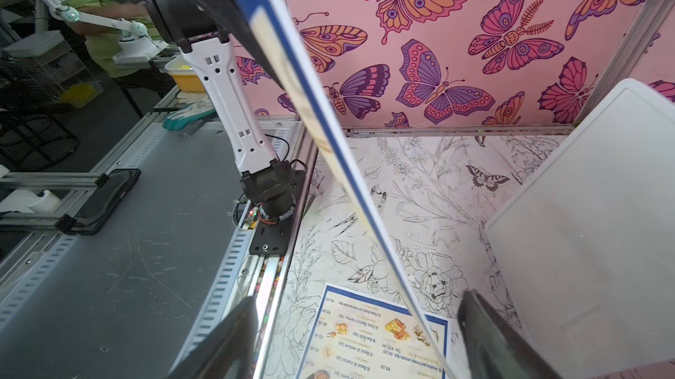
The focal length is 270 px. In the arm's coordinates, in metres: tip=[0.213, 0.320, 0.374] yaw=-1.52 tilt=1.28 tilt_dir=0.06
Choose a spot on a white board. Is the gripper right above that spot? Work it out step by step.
White board: pixel (618, 235)
Where the gripper would land: below the picture
Offset right in the picture ≈ 0.275 m
Offset up in the picture ≈ 0.127 m
Picture right, in the arm's axes = (cos(yaw), sin(yaw)) = (cos(-1.52), sin(-1.52)) = (0.051, -0.999)
Picture up, in the arm's axes = (-sin(yaw), cos(yaw)) = (0.999, 0.051)
Move = offset right × picture right + offset up × picture up = 0.275 × (0.051, -0.999) + 0.127 × (0.999, 0.051) = (0.141, -0.268) m
Target = tip + move = (0.213, 0.320) + (0.141, -0.268) = (0.354, 0.052) m
Distance to move = √(0.141² + (-0.268)²) = 0.303 m
Lined up (within 0.02 m)? 0.303 ≥ 0.02, so no
